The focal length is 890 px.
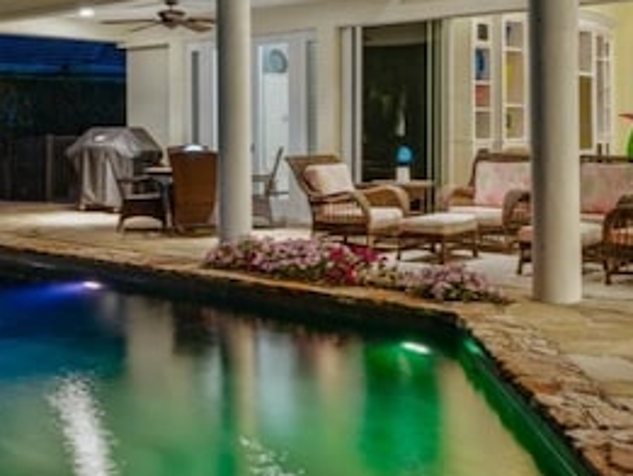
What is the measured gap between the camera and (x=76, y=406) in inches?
211

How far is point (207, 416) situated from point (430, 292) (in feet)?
8.09

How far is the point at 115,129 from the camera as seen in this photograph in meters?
14.1

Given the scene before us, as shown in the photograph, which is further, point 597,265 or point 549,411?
point 597,265

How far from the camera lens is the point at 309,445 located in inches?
187

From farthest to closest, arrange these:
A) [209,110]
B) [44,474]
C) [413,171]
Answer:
1. [209,110]
2. [413,171]
3. [44,474]

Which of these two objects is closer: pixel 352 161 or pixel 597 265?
pixel 597 265

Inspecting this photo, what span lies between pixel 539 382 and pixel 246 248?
4076 mm

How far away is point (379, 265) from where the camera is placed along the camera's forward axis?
25.4 ft

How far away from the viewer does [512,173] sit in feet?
32.1

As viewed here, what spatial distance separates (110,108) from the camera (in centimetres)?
1908

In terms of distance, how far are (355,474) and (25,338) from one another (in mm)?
3606

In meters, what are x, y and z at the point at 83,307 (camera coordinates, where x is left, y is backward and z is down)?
(2.14, -8.05, 0.64)

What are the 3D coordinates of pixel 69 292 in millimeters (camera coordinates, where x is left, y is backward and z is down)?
(2455, -8676, 546)

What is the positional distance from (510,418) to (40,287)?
5.59 meters

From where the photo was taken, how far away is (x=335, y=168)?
931 centimetres

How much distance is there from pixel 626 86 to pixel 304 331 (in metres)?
9.22

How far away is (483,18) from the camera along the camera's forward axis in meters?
11.1

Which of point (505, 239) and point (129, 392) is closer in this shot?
point (129, 392)

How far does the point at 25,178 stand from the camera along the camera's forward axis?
17112 mm

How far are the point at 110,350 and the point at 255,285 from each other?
161cm

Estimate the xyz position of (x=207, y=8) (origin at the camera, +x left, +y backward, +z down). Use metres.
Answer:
(1.49, -11.89, -3.14)

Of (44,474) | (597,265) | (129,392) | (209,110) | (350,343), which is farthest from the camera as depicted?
(209,110)
